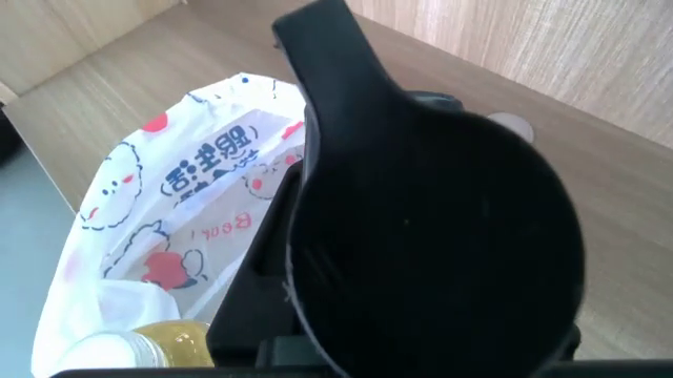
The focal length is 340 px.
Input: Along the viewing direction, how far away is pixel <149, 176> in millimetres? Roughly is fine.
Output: around 308 millimetres
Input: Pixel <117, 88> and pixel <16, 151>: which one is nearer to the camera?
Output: pixel <117, 88>
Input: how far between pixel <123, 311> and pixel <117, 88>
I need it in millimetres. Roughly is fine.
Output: around 367 millimetres
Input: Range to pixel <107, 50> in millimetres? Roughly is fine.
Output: around 553 millimetres
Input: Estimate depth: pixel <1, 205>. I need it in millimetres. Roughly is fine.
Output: around 1256 millimetres
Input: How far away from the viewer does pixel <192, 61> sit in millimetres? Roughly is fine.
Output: around 518 millimetres
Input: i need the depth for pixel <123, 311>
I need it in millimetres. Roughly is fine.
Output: around 270 millimetres
